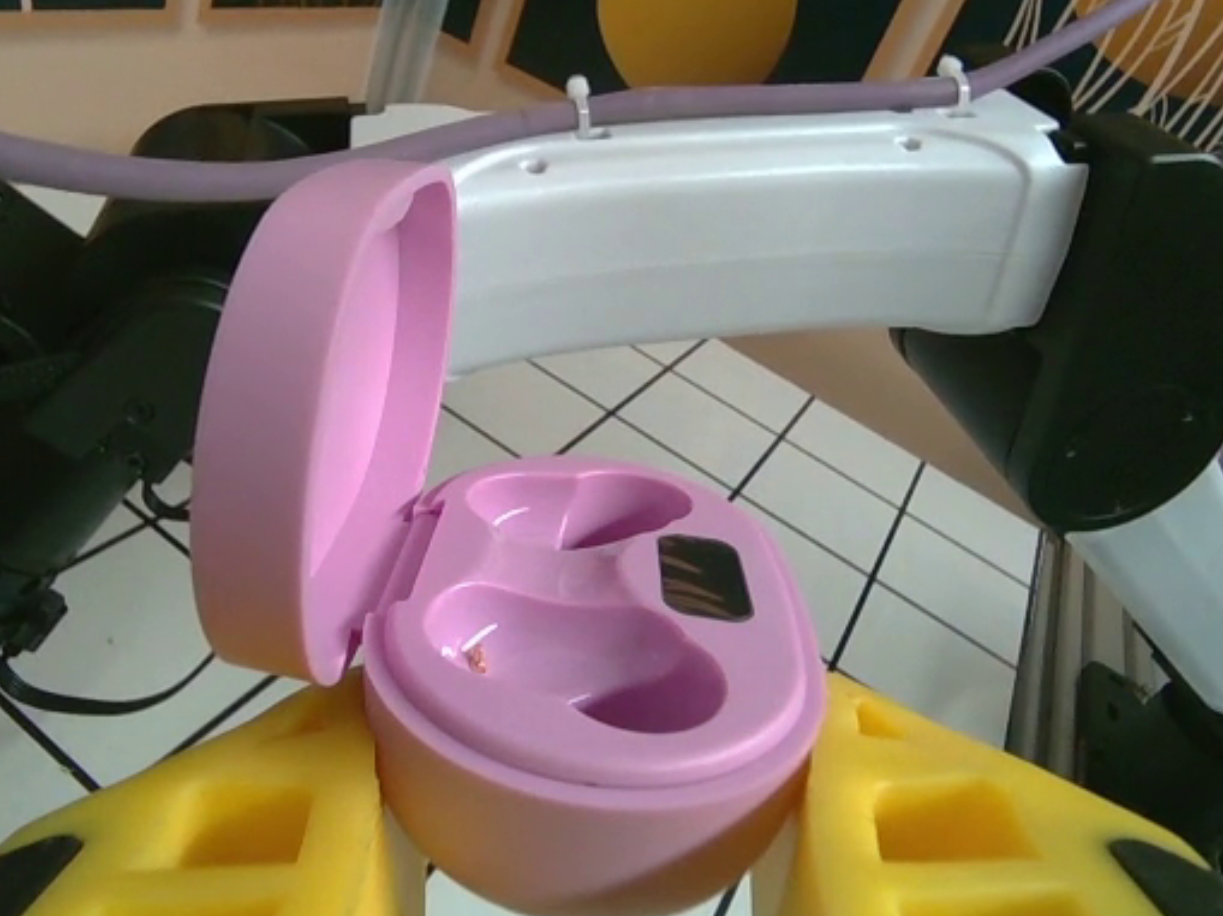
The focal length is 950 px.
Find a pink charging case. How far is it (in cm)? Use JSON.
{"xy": [585, 635], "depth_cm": 8.3}
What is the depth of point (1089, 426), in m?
0.263
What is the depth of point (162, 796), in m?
0.067
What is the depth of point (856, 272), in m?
0.243
